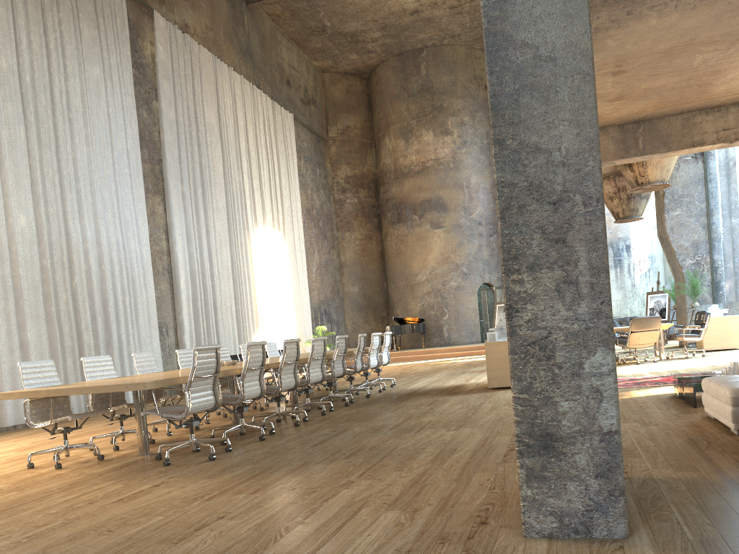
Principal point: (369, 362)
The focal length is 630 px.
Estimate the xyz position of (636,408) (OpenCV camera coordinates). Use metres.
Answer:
(2.71, 0.47, 6.43)

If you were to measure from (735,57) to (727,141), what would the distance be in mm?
2079

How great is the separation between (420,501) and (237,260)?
1431cm

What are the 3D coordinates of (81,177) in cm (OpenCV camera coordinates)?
(-526, -339, 1158)

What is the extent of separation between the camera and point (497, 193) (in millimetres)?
2806

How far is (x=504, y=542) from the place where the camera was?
9.27 feet

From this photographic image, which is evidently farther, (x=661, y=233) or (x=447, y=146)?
(x=447, y=146)

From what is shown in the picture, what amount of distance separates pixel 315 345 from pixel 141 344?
6.12 metres

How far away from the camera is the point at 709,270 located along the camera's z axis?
1520cm

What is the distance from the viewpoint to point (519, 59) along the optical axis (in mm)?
2741

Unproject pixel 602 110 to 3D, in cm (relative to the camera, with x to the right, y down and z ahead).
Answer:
(328, -356, 892)

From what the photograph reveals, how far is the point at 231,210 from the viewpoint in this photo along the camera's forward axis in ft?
55.4

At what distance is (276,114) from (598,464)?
1971cm

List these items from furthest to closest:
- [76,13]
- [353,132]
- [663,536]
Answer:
[353,132] > [76,13] > [663,536]

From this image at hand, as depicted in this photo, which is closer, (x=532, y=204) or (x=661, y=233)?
(x=532, y=204)

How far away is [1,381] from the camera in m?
9.62

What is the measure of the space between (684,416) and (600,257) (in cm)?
365

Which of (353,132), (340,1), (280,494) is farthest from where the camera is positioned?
(353,132)

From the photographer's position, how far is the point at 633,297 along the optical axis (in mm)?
22463

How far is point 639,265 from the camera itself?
22.5 meters

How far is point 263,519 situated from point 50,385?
3833 mm

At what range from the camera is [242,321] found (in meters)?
17.0

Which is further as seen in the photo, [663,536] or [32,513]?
[32,513]
